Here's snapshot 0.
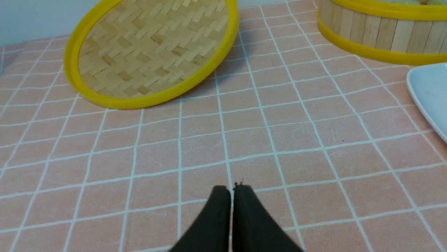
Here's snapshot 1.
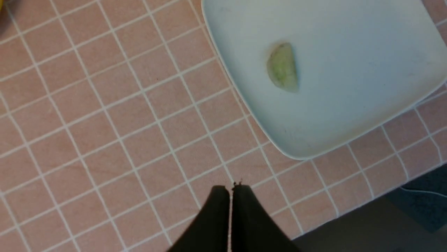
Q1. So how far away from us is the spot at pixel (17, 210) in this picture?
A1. Roughly 35.2 centimetres.

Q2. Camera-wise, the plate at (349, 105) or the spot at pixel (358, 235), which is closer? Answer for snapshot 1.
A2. The plate at (349, 105).

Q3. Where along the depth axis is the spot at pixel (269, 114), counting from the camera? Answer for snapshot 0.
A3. Roughly 35.7 centimetres.

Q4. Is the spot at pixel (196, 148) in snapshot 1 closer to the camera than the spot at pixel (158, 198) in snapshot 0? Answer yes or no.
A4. No.

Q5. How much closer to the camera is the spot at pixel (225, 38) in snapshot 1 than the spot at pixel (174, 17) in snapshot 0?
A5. 12.8 centimetres.

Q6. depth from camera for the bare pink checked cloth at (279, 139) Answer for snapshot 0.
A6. Roughly 32.4 centimetres.

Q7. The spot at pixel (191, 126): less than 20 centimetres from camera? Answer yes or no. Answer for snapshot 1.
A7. No.

